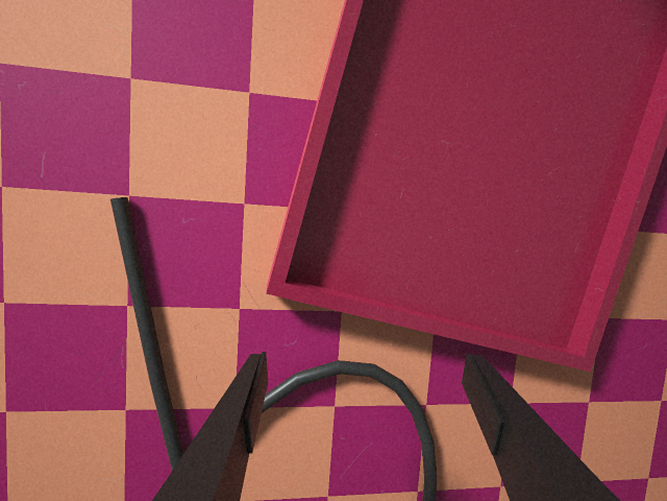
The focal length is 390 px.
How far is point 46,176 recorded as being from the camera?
0.163 metres

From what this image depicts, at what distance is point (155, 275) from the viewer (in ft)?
0.572

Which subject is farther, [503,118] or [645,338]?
[645,338]

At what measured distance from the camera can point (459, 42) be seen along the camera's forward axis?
18.2 cm

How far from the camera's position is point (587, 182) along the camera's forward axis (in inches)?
7.92

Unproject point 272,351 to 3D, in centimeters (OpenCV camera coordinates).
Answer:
(-2.9, 4.8, 18.7)

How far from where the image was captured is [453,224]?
192 millimetres

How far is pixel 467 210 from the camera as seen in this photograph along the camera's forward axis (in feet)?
0.630

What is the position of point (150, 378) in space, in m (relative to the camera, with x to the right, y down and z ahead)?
(-0.081, 0.056, 0.173)

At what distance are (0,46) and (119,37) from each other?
0.146 feet

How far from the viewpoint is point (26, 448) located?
0.570 ft

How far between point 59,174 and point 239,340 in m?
0.104

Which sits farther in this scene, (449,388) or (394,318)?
(449,388)

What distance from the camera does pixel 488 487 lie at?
0.709 feet

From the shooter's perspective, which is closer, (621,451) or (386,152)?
(386,152)

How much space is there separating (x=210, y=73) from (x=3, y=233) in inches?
4.27
